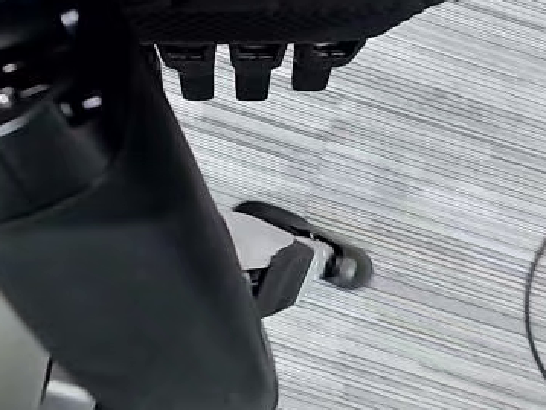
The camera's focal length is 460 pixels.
est. distance the spot at pixel x=485, y=209 to the spot at pixel x=313, y=375 (mm): 328
the spot at pixel x=313, y=375 depth from viewpoint (mm): 655
lens-to-spot at pixel x=292, y=169 distance (mm): 627
the spot at pixel x=252, y=320 distance from the spot at pixel x=363, y=34 (mm): 58
range to the spot at pixel x=289, y=26 (mm): 77
the spot at pixel x=252, y=320 depth (mm): 91
the spot at pixel x=138, y=119 range from camera (mm): 55
the spot at pixel x=363, y=34 depth value (mm): 86
